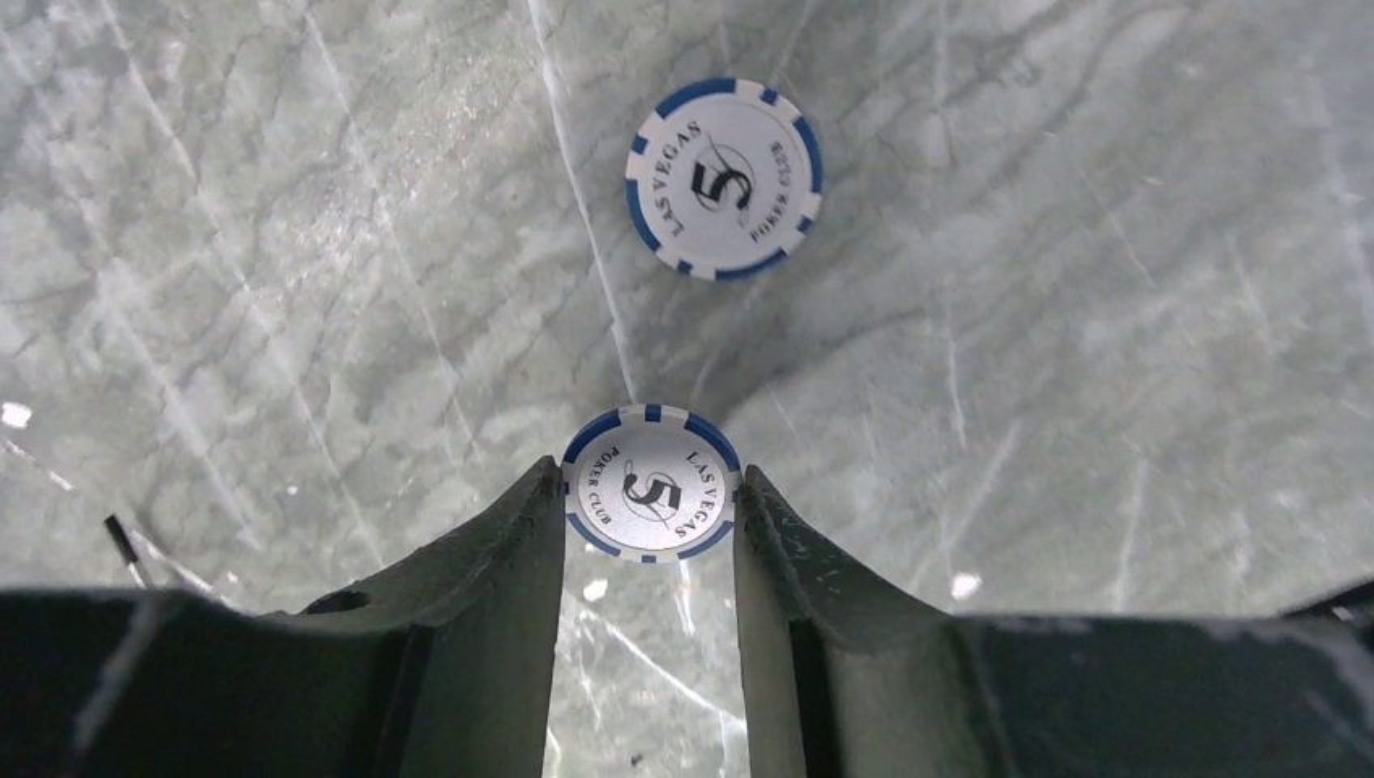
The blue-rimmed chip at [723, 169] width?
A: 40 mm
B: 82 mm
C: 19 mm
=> A
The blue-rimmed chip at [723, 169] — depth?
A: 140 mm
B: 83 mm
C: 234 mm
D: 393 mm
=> A
